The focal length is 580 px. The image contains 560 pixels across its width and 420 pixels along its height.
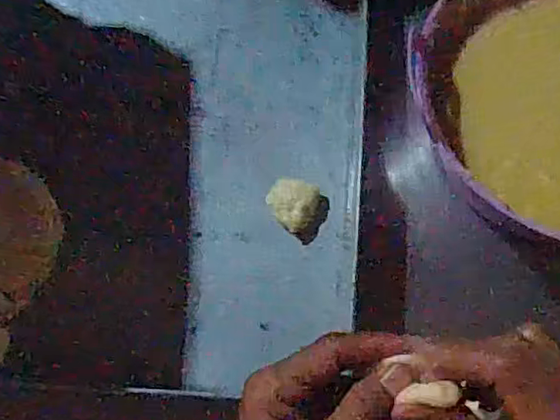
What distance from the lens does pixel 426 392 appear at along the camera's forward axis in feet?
0.988

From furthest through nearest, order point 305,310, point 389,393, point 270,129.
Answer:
point 270,129 → point 305,310 → point 389,393

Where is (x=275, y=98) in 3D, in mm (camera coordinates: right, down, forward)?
(-4, -115, 598)

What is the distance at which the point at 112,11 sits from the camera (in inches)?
24.82

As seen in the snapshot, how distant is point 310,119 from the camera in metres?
0.589

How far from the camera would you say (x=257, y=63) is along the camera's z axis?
61.2 cm

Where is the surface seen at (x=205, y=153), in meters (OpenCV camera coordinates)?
(-0.074, -0.056, 0.579)

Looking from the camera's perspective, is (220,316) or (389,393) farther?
(220,316)

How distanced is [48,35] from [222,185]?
23.9 centimetres

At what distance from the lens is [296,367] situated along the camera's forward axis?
1.006 feet

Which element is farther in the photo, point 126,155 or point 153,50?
point 153,50

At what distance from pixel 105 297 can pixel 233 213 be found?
14.1 centimetres

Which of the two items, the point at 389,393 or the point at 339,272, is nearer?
the point at 389,393

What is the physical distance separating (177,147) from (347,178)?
0.556ft

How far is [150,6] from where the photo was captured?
635 mm

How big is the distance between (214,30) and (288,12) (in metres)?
0.082

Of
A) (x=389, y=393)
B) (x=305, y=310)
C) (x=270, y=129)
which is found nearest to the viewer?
(x=389, y=393)

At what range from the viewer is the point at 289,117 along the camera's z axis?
592 millimetres

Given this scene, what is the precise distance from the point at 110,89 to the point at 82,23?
95 mm

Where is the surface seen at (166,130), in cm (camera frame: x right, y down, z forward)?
(-11.1, -7.8, 57.8)

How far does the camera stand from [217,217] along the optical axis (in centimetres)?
56.4

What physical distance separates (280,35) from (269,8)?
37 mm

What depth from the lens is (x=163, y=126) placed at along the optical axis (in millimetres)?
578
